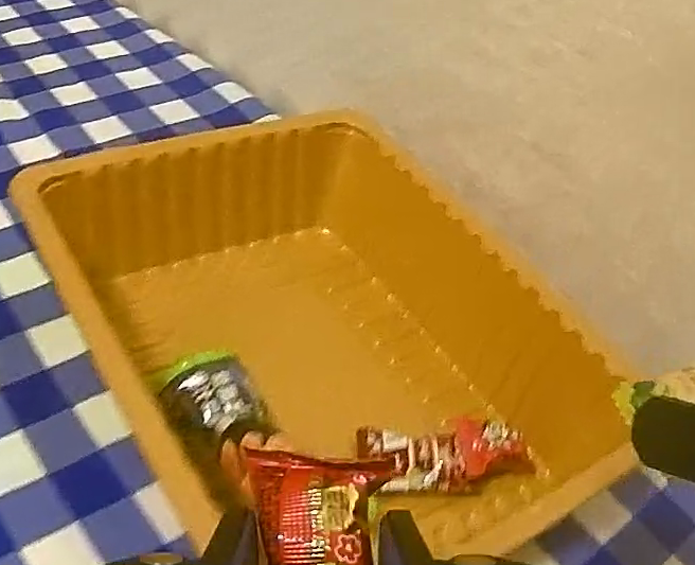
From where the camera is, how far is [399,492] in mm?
342

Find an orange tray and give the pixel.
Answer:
[87, 258]

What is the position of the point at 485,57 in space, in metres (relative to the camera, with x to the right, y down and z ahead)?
(0.079, -0.128, 0.434)

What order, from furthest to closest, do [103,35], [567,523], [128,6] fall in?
1. [128,6]
2. [103,35]
3. [567,523]

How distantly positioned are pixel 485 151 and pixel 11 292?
27.8cm

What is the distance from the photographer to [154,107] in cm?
55.3

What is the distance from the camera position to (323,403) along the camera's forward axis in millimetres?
379

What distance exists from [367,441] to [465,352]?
0.085 meters

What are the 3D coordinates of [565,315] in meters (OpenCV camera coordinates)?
(0.103, 0.015, 0.366)

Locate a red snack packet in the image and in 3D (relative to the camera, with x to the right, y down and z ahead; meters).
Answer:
[323,549], at (-0.004, 0.049, 0.141)

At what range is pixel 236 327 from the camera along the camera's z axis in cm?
40.6

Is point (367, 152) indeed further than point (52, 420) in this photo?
Yes

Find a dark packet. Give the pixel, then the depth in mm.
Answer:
(212, 398), 344 mm

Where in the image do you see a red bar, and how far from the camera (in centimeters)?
(440, 454), 34.8 centimeters

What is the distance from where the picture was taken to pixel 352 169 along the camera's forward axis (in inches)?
18.23

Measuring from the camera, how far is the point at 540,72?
411mm

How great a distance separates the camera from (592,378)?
353mm

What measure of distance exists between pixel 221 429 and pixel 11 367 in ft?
0.382

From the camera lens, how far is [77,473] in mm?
321

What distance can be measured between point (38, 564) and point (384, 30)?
14.41 inches

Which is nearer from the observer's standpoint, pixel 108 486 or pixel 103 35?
pixel 108 486
